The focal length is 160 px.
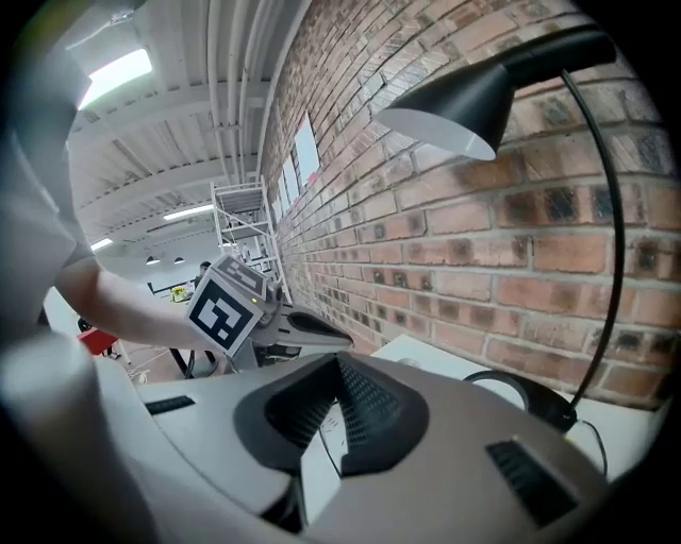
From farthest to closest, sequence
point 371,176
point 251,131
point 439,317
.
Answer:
point 251,131
point 371,176
point 439,317

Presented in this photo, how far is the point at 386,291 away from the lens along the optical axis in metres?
0.433

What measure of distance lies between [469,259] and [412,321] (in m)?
0.211

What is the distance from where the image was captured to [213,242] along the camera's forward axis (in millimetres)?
3123

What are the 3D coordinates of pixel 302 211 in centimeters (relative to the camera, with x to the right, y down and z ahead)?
(-19.8, -31.8, 83.9)

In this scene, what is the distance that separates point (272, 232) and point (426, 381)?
1850 millimetres

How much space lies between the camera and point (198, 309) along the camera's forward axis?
11.2 centimetres

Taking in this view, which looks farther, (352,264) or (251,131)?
(251,131)

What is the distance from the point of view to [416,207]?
0.958ft

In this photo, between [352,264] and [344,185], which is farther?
[352,264]

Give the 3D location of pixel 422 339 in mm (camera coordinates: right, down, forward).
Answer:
(207, 172, 352)

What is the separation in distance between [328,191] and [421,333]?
0.548 meters

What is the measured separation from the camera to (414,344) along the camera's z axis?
35.3 cm

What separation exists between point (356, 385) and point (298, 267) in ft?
3.816

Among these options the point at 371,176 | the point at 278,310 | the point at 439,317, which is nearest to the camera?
the point at 278,310

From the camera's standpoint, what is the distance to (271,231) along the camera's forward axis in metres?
1.670

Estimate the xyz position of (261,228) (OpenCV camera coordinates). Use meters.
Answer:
(-0.904, -0.477, 1.733)

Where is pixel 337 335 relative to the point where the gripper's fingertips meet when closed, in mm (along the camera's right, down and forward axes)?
(5, 33, 95)

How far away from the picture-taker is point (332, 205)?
1.836 ft

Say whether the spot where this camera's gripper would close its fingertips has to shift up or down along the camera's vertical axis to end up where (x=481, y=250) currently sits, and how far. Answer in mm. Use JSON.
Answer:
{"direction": "up", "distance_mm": 85}

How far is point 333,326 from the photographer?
216mm

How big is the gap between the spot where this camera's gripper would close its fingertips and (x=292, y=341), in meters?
0.067

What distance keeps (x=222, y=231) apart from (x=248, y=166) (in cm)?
161.1

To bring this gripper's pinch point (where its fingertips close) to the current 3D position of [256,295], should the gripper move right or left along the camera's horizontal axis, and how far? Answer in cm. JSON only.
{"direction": "left", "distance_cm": 7.0}

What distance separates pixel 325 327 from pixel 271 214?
5.914ft

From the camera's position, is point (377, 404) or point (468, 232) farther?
point (468, 232)

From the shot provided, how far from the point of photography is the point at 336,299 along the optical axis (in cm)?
73.4
